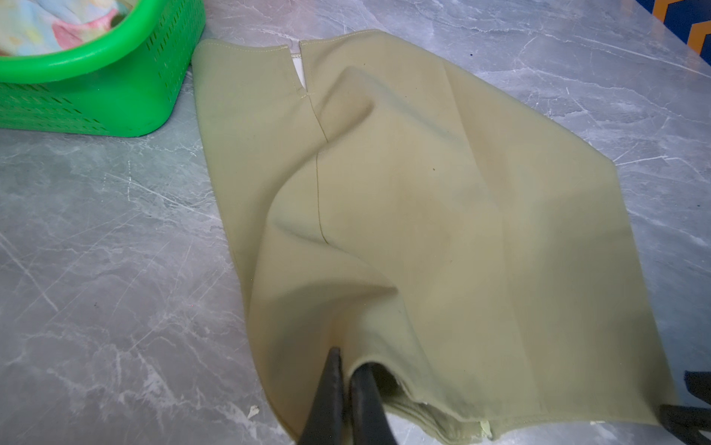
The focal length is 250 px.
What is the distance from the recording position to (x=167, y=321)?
18.2 cm

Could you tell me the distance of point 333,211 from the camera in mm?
219

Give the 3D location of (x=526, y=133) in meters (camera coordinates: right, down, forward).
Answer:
(0.180, -0.089, 0.271)

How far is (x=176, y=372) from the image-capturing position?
0.563 feet

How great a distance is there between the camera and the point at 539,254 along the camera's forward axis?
22.8cm

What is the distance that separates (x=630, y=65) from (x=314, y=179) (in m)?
0.49

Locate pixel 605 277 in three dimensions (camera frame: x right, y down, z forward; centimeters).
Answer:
(21.7, 4.4, 22.7)

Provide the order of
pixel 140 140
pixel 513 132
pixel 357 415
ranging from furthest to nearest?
1. pixel 513 132
2. pixel 140 140
3. pixel 357 415

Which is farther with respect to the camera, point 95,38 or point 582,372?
point 582,372

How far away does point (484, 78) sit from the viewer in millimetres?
325

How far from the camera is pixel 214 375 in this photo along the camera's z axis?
17.4 cm

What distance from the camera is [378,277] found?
19.8 centimetres

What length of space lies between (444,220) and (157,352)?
23.9cm

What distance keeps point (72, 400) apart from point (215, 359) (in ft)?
0.29

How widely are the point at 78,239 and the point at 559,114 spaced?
50.7cm

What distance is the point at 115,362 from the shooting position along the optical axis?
169 mm

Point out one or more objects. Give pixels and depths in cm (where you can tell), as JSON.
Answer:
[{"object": "bright green perforated basket", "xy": [113, 94], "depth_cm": 18.2}, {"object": "pastel floral skirt", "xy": [42, 23]}]

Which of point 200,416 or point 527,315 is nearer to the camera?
point 200,416
